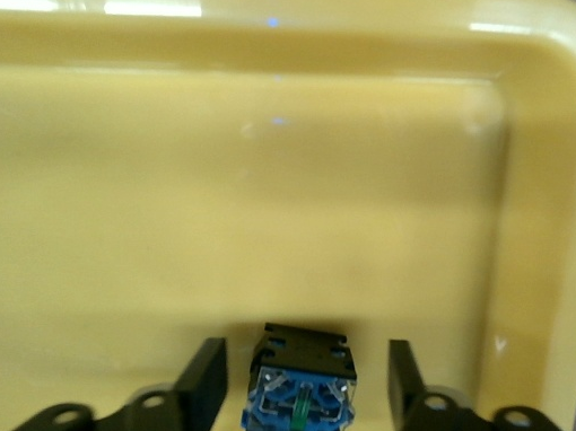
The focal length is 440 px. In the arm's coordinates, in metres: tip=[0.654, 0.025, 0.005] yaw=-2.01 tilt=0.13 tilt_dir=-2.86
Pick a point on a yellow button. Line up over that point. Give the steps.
Yellow button: at (300, 399)
Spot straight below the gripper: (310, 361)
Offset right in the picture: about -0.004 m
Offset up in the picture: about -0.001 m
Picture right, in the arm's axes = (cos(yaw), sin(yaw)) = (cos(-2.01), sin(-2.01)) = (-0.425, -0.905)
Picture up, in the arm's axes = (-sin(yaw), cos(yaw)) = (0.905, -0.425)
Move = offset right * picture right + offset up * picture up = -0.004 * (-0.425, -0.905) + (-0.001) * (0.905, -0.425) = (0.001, 0.004) m
Goal = tip + move = (0.654, 0.025) + (0.001, 0.004) = (0.655, 0.029) m
Distance to move = sqrt(0.001^2 + 0.004^2) = 0.004 m
Lined up before moving (within 0.02 m)? 0.004 < 0.02, so yes
